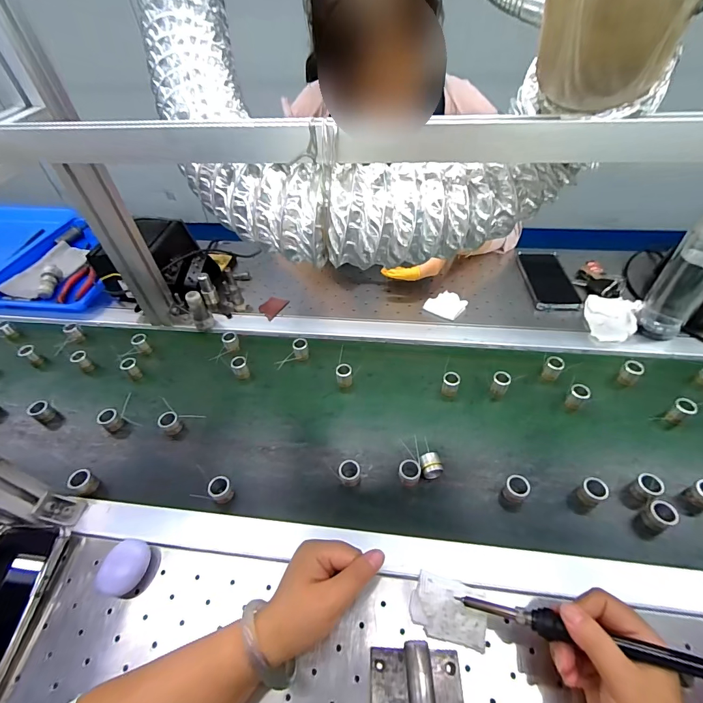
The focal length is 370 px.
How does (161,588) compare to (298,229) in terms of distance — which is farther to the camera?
(161,588)

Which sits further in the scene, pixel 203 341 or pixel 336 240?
pixel 203 341

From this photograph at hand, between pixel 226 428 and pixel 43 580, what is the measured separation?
0.24 meters

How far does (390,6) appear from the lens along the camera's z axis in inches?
18.35

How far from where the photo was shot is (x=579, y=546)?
41.0cm

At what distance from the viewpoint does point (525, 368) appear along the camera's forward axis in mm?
562

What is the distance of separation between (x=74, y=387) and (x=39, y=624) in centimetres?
33.0

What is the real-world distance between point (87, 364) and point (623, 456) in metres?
0.78

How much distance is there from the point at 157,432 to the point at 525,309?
2.038 ft

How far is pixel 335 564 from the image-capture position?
1.071ft

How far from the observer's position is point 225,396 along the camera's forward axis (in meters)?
0.56

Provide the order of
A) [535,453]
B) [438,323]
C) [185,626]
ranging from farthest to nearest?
[438,323] → [535,453] → [185,626]

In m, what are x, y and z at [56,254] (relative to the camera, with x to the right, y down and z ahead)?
(-0.615, -0.203, 0.772)

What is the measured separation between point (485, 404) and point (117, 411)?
52.1 centimetres

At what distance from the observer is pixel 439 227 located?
11.07 inches

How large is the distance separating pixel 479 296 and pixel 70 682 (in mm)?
721

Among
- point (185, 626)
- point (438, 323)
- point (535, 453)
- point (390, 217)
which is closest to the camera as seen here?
point (390, 217)

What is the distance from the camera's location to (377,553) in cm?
32.8

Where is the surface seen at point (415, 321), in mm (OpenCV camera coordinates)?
(109, -51, 632)

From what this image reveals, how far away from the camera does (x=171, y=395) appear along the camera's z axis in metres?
0.56

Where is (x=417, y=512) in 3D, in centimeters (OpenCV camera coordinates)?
(7.6, 18.5, 42.7)

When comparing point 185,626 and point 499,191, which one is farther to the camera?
point 185,626

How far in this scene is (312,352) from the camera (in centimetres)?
59.9
